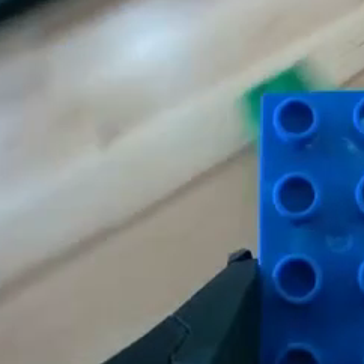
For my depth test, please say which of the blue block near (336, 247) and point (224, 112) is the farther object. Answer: The more distant is point (224, 112).
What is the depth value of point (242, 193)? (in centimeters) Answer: Looks like 20.5 cm.
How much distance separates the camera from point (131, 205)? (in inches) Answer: It's 8.5 in away.
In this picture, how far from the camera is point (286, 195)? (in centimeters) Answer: That's 9.5 cm.
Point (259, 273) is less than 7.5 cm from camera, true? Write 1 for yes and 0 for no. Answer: 0
